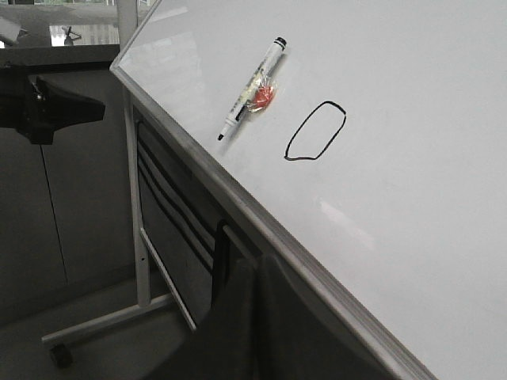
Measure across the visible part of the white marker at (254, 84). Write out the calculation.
Actual size ≈ 13.4 cm
Edges: (221, 139), (283, 39)
Size in the image = √((283 - 221)² + (139 - 39)²) = 118 px
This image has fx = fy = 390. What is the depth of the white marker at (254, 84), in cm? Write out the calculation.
Distance from the camera = focal length · actual size / size in the image = 390 · 13.4 / 118 = 44.3 cm
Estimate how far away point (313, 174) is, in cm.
37.0
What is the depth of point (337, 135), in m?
0.37
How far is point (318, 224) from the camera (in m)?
0.34
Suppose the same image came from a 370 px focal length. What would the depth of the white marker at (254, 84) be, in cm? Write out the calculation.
Distance from the camera = focal length · actual size / size in the image = 370 · 13.4 / 118 = 42.0 cm
